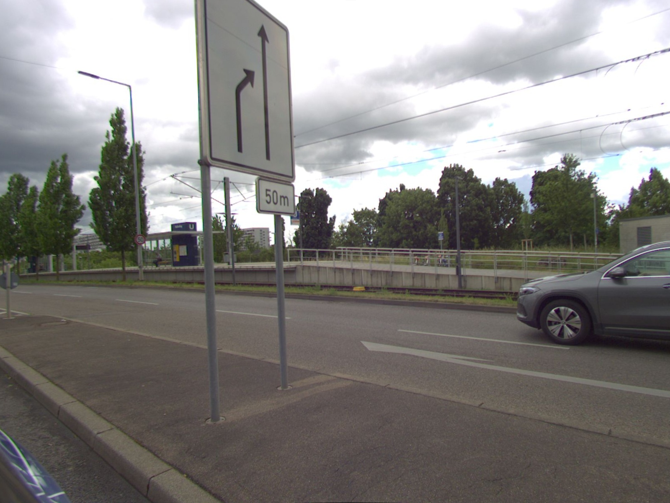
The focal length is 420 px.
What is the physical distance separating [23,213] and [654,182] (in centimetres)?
5757

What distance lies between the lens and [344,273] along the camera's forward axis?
22003mm

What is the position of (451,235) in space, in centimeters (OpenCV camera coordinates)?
(1237, -160, 4359)

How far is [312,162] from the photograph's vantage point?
4.32 m

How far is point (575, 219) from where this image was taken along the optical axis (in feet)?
96.8

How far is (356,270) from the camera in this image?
2142 centimetres

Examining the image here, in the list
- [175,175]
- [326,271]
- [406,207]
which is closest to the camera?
[326,271]

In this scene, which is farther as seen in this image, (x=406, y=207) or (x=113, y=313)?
(x=406, y=207)

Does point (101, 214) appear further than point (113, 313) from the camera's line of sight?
Yes

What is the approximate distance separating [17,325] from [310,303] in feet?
23.7

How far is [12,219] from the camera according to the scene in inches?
1573

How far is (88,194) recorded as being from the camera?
1035 inches

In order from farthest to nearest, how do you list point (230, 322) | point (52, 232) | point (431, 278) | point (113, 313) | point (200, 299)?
point (52, 232) → point (431, 278) → point (200, 299) → point (113, 313) → point (230, 322)

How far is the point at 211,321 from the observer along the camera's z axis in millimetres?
9982

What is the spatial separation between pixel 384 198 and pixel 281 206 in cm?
4792

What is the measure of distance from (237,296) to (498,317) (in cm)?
1024

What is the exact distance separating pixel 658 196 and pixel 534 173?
1114cm

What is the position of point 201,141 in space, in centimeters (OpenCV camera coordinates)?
(-106, -86, 338)

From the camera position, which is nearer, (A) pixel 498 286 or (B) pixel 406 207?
(A) pixel 498 286

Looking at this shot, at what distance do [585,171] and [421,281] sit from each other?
18.5 meters

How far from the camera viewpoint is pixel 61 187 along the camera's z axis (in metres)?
33.5

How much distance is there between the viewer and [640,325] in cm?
577

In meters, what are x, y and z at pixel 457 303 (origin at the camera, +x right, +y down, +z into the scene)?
(3.24, 1.33, 10.86)
